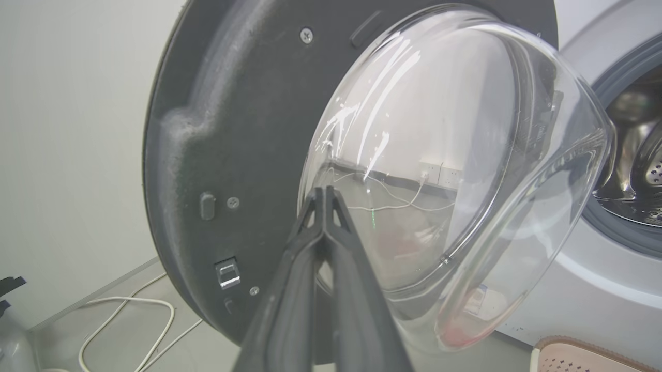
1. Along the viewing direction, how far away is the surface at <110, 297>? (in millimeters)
That's 773 mm.
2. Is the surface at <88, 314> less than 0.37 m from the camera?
no
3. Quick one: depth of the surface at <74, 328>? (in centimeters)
67.1 cm or so.
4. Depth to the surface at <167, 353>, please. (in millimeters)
Roughly 600 mm.
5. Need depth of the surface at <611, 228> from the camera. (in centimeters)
It's 38.6 cm away.
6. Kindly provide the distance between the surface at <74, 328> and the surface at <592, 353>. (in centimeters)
Somewhere around 119.7 cm.
